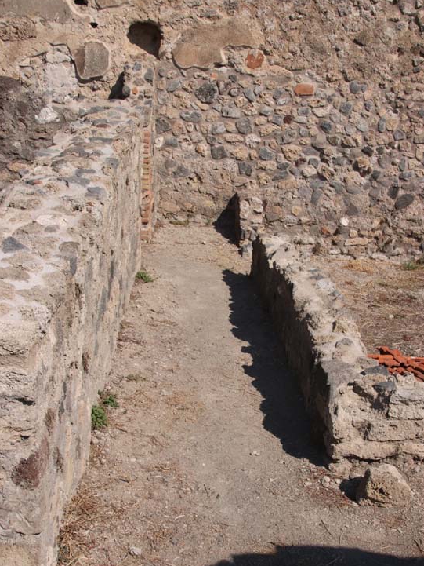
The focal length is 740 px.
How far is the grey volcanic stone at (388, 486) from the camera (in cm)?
388.3
